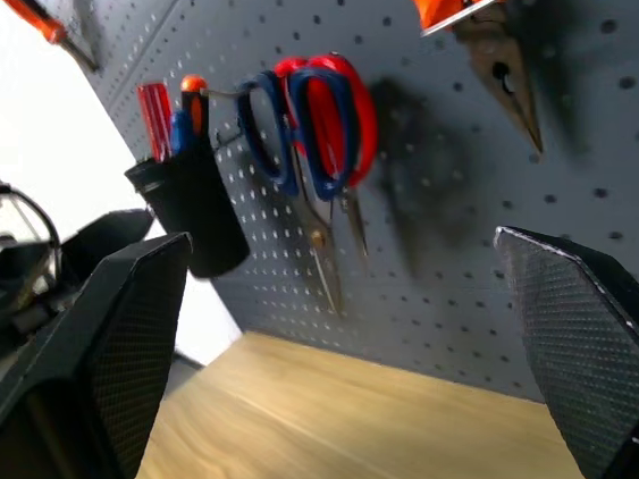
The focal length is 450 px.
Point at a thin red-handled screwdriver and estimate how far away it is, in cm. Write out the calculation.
Location: (153, 116)
Opposite edges: (150, 83), (166, 158)
Size in pixels = sqrt((166 - 150)^2 + (158 - 83)^2) = 77 px
Actual size ≈ 6.1 cm
Distance = focal length * actual size / size in pixels = 450 * 6.1 / 77 = 35.6 cm
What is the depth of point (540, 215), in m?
0.239
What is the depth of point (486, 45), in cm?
18.6
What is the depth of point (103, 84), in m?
0.595
